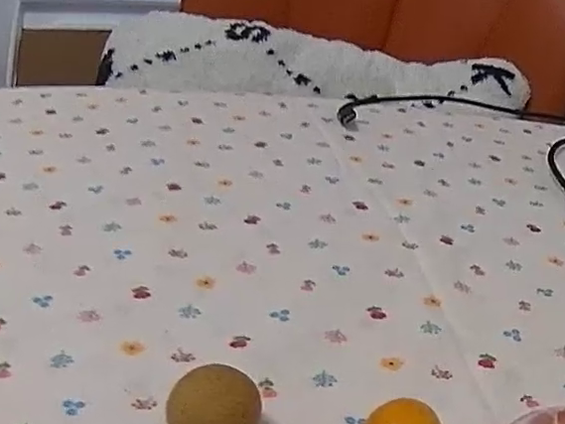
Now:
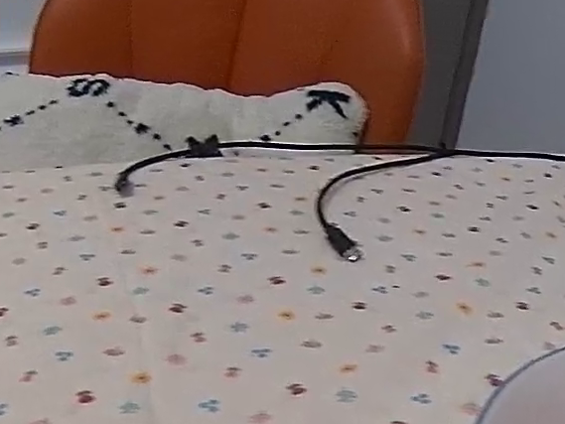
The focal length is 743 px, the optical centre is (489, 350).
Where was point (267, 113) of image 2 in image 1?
[430, 81]
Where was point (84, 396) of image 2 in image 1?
[376, 312]
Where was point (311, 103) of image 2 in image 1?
[476, 76]
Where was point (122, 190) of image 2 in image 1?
[346, 124]
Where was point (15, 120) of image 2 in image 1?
[168, 56]
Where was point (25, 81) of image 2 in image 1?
[178, 20]
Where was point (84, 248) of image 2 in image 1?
[327, 172]
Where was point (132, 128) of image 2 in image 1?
[292, 78]
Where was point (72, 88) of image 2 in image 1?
[231, 32]
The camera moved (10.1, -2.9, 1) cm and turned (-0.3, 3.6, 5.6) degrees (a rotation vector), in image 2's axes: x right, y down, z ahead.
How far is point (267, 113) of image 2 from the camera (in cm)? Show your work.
Match in image 1: (430, 81)
Lens distortion: too large to triangulate
Depth by eye ≈ 74.3 cm
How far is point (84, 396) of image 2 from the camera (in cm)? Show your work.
Match in image 1: (376, 312)
Lens distortion: too large to triangulate
Depth by eye ≈ 26.4 cm
